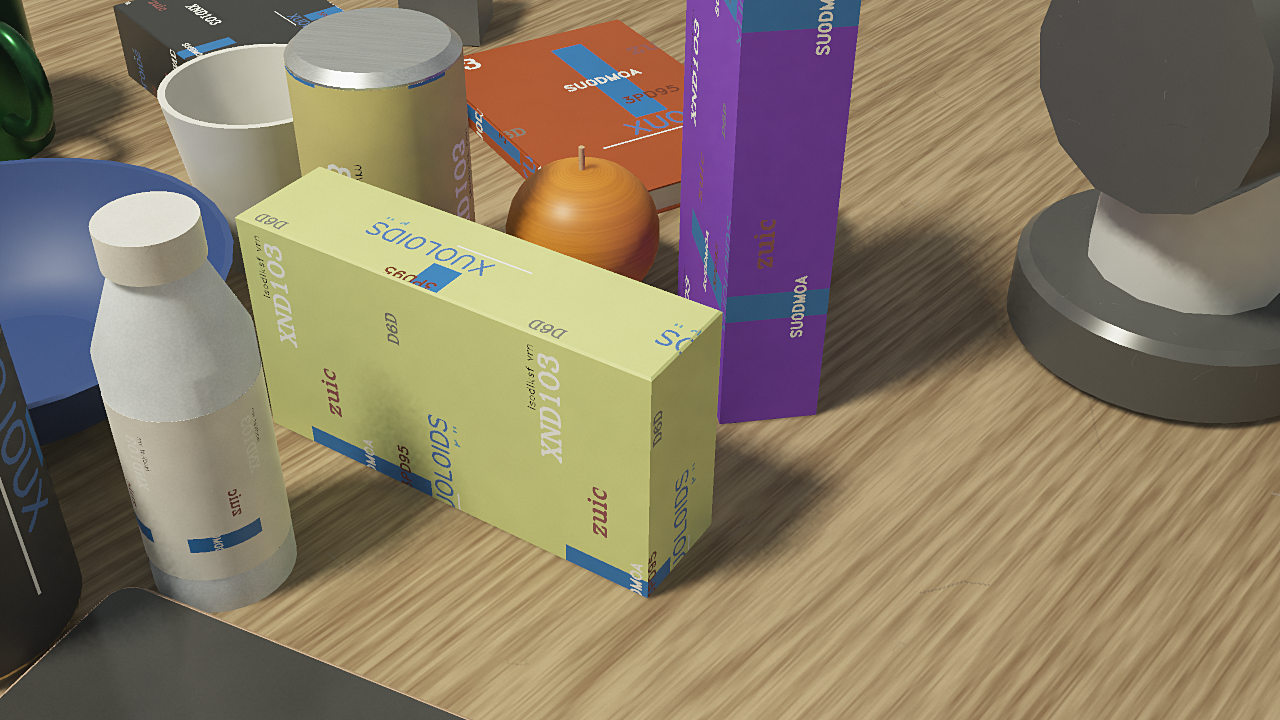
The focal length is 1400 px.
Question: Can you see whether the box seen at (489, 372) or the point at (347, 176) is farther from the camera?
Answer: the point at (347, 176)

Question: quick q: the point at (1116, 578) farther from cam than the bottle seen at (188, 407)? True or false?
Answer: true

Question: What depth would a depth sensor at the camera report for the point at (1082, 185) in cm?
Answer: 68.3 cm

Question: What distance separates the point at (690, 182) from the camera in cm?
Answer: 54.7 cm

